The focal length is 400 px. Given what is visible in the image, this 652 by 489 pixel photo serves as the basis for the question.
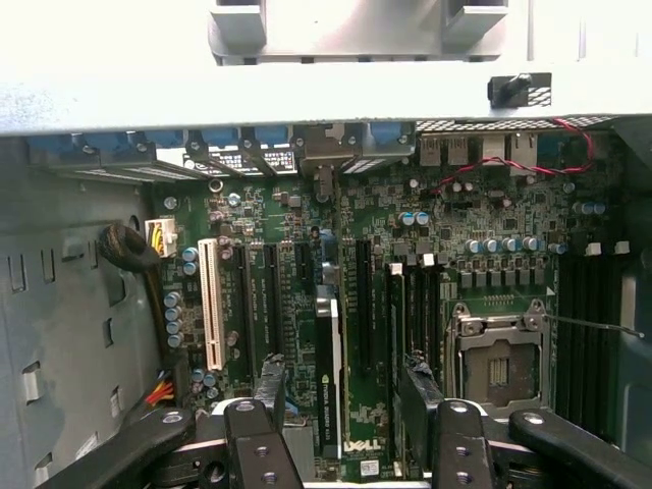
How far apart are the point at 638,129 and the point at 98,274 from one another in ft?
0.965

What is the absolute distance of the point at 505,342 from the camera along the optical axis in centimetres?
28.3

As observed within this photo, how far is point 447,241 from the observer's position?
276mm

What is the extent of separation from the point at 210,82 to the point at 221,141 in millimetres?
35

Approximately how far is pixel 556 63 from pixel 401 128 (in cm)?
5.5

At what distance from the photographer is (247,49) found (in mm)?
270

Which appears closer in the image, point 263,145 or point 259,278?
point 263,145

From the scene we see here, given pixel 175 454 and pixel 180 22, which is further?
pixel 180 22

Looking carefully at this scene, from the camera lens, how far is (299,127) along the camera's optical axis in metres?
0.156

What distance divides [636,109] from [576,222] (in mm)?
178

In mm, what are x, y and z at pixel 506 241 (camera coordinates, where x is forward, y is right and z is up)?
(273, 124, 5)

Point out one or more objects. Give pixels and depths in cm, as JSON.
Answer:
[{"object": "motherboard", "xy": [489, 245], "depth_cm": 27.1}, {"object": "gpu", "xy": [326, 345], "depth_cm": 20.7}, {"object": "processor socket", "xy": [499, 362], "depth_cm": 28.5}]

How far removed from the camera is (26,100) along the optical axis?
11.3 cm

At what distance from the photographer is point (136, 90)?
11.3 cm

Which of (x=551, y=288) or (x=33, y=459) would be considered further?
(x=551, y=288)

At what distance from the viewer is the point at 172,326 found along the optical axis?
266mm

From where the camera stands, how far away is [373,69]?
4.55 inches

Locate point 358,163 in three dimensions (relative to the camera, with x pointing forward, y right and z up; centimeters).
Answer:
(19.1, 1.6, 4.1)
